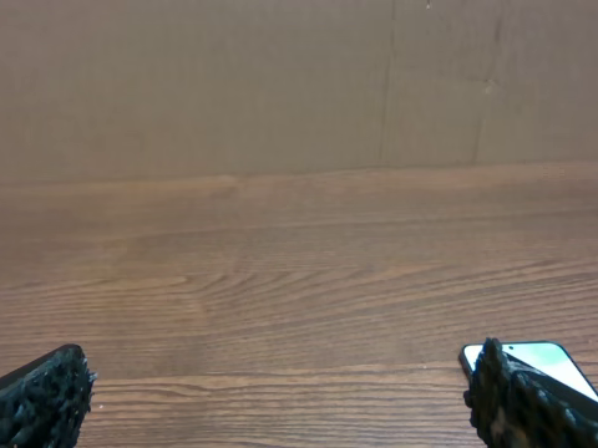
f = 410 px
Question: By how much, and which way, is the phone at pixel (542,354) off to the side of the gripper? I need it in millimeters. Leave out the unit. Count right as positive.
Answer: 186

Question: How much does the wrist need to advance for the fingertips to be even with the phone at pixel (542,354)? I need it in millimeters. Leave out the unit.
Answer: 151

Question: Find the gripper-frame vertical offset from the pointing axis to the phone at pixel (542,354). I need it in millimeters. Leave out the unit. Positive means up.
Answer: -140

